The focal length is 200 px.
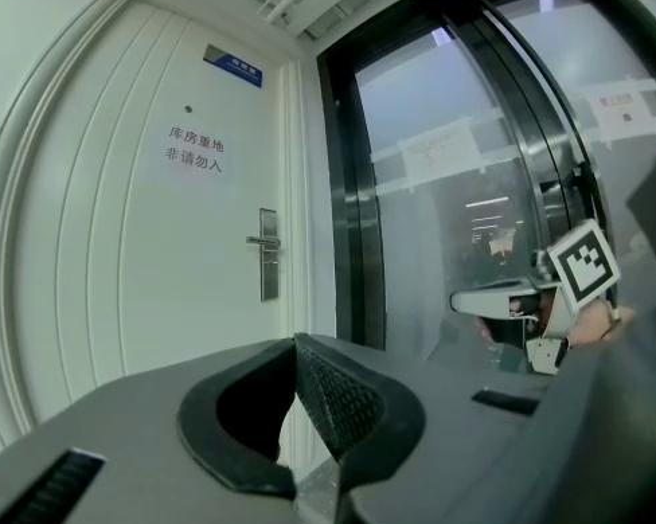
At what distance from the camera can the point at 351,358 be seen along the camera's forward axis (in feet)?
0.295

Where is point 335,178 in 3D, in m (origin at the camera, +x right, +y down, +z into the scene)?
(0.048, -0.442, 1.019)

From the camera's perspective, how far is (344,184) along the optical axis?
1008mm

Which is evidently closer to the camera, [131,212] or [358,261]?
[131,212]

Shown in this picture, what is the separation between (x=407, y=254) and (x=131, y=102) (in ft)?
3.921

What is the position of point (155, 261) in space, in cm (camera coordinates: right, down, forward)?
(-43.9, 0.8, 40.8)

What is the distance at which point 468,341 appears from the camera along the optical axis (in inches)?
30.27

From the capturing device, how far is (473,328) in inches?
29.91

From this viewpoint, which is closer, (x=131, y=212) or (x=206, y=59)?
(x=131, y=212)

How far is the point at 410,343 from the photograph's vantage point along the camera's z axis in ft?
2.977

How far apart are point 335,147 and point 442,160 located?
1.820ft

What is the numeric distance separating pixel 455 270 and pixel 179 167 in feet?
3.541

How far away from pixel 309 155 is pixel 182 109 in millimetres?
593

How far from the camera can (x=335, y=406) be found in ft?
0.267

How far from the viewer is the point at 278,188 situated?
76.5 cm

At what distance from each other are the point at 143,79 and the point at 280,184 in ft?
2.076

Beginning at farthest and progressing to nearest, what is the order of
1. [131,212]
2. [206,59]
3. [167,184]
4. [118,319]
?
[206,59] > [167,184] > [131,212] > [118,319]

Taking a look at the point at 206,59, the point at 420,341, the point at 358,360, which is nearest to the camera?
the point at 358,360

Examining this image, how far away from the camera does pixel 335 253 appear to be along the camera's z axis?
1.005m

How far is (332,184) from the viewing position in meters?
1.026

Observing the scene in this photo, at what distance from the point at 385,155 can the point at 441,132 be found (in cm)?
30.1

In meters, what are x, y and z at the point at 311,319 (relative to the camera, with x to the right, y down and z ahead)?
(-0.063, 0.228, 0.795)

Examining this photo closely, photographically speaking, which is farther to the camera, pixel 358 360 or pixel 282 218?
pixel 282 218
